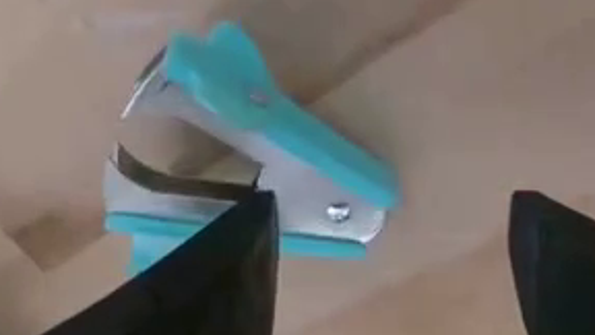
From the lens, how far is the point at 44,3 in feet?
0.480

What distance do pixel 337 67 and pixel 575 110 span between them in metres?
0.048

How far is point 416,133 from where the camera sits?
0.453 feet

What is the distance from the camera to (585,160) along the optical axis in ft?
0.430

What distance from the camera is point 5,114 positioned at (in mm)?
166

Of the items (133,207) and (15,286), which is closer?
(133,207)

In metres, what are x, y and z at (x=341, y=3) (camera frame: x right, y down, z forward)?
(0.009, -0.032, 0.128)

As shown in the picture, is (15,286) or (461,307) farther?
(15,286)

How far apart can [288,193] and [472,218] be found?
0.041 m

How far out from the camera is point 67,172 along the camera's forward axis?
0.557 feet

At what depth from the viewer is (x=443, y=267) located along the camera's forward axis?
154 millimetres

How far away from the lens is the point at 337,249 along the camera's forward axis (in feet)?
0.475

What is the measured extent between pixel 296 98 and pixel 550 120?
5.2cm

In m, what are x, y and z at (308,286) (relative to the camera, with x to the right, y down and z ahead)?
(0.003, 0.029, 0.168)

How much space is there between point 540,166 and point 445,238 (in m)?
0.028

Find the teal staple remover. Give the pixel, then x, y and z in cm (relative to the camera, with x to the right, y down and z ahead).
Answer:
(257,154), at (-0.8, -0.3, 13.0)

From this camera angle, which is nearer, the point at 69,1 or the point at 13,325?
the point at 69,1

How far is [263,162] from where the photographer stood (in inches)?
5.16
